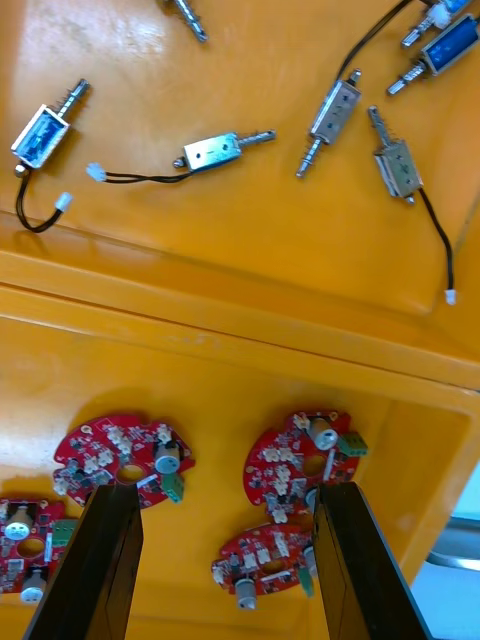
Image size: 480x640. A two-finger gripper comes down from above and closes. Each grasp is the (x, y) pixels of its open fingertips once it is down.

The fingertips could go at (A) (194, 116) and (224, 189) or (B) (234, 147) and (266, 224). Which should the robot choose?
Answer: A

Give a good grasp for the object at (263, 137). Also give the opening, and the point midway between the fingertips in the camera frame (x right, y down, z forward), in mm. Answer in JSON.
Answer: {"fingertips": [[197, 120], [220, 187]], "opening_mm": 37, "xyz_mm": [-12, -87, 220]}

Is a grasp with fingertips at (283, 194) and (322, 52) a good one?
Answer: No

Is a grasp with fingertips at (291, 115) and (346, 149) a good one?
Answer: Yes

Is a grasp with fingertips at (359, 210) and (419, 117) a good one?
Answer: Yes

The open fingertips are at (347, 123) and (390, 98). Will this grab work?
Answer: No

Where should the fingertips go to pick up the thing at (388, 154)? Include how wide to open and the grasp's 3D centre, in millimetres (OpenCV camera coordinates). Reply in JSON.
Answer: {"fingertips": [[361, 175], [416, 142]], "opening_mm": 36, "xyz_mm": [92, -88, 228]}

